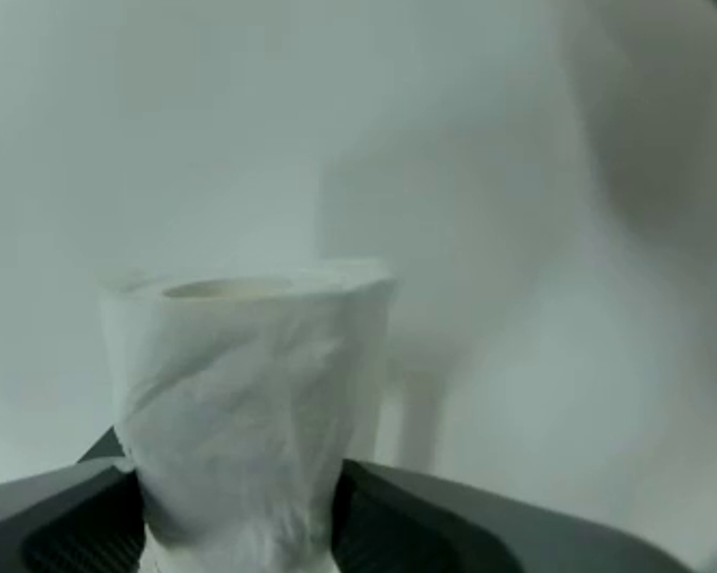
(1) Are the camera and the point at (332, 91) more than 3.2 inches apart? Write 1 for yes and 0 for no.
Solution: 1
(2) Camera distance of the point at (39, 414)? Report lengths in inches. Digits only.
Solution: 5.8
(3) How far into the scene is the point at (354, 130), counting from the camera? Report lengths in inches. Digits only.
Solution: 6.4
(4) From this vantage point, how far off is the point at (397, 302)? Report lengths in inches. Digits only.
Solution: 7.2
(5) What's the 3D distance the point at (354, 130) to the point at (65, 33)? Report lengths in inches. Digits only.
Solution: 7.6
